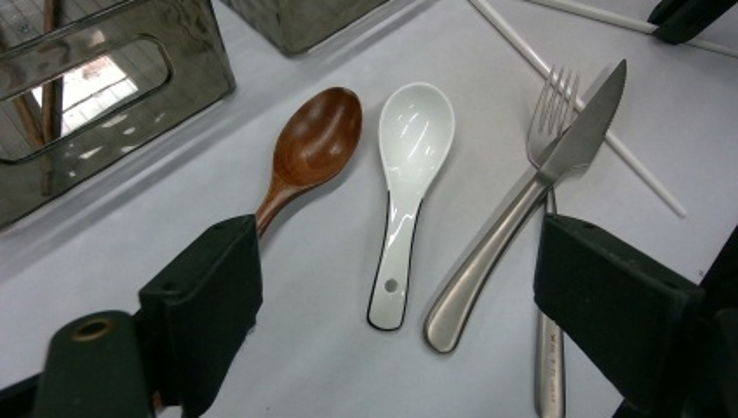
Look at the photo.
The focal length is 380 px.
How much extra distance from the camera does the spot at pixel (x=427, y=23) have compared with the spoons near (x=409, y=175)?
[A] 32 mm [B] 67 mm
[B]
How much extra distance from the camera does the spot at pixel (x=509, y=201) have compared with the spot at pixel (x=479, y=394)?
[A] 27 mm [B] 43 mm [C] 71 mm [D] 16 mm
[B]
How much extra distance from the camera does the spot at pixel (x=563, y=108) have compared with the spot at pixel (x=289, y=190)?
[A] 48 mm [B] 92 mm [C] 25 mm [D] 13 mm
[A]
